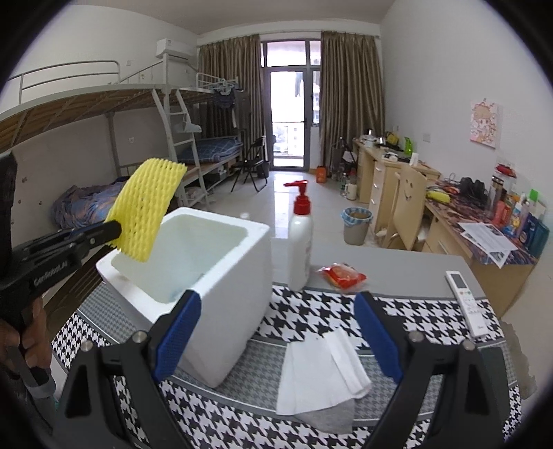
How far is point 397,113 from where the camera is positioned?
2.28m

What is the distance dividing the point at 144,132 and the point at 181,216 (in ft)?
9.85

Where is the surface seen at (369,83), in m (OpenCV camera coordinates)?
(1.553, -2.555, 2.621)

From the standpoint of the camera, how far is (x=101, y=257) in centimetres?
134.1

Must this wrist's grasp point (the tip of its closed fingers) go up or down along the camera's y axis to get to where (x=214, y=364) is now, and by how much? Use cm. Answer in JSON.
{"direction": "down", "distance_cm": 11.1}

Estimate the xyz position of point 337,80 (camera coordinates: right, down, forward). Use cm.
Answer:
(99.3, -257.2, 273.1)

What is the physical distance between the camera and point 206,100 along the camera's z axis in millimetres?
2796

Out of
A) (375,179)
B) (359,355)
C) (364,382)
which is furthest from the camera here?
(375,179)

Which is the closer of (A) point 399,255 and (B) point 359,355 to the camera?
(B) point 359,355

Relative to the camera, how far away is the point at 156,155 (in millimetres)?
2657

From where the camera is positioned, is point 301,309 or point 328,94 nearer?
point 301,309

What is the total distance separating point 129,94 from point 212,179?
1944 mm

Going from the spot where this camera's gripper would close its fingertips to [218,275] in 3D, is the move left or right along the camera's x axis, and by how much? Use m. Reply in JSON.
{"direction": "left", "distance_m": 0.057}

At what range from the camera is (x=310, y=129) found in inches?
135.52

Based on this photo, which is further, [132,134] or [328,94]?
[328,94]

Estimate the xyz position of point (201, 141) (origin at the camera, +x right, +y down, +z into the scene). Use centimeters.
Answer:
(-135.1, -165.8, 333.1)

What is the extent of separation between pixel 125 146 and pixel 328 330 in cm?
296.8

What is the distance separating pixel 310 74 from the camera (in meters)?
2.91

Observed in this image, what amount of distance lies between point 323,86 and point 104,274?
3.80 metres

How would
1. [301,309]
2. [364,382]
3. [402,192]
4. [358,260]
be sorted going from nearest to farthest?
[364,382]
[301,309]
[358,260]
[402,192]

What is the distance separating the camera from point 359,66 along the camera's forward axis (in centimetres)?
250.5

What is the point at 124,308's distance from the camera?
209mm

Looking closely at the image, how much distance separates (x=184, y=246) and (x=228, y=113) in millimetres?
3831

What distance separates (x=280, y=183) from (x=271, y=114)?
1.41 m

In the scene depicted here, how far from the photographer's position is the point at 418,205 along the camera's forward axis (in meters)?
0.87

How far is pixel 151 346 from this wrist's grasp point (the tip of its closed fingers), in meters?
0.08

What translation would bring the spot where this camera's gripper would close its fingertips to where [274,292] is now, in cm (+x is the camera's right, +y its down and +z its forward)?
(-0.7, 7.0, 25.7)
